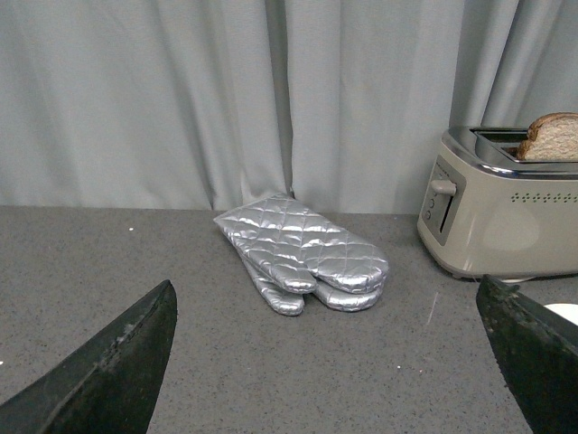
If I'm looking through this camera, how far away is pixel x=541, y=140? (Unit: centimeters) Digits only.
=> 47.0
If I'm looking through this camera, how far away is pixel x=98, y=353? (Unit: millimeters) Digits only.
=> 70
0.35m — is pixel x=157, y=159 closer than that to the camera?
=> No
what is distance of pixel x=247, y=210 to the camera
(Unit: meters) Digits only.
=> 0.617
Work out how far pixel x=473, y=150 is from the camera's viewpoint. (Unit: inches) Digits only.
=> 18.9
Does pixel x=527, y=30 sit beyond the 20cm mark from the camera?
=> Yes
